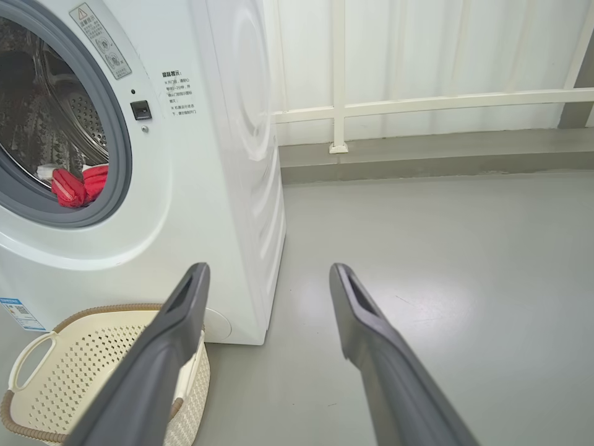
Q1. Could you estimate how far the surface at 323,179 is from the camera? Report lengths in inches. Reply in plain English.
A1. The surface at 323,179 sits 44.2 inches from the camera.

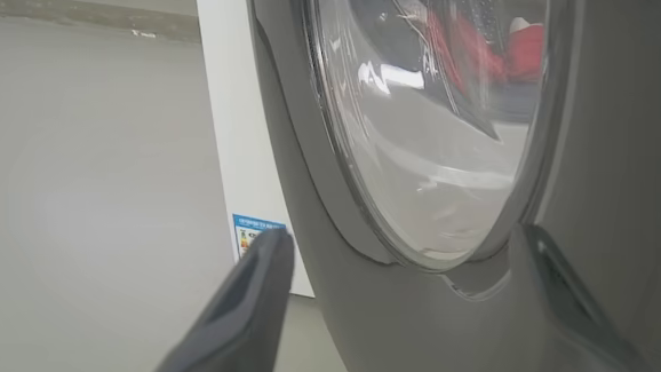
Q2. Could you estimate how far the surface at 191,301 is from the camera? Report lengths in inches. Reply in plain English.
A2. The surface at 191,301 sits 28.8 inches from the camera.

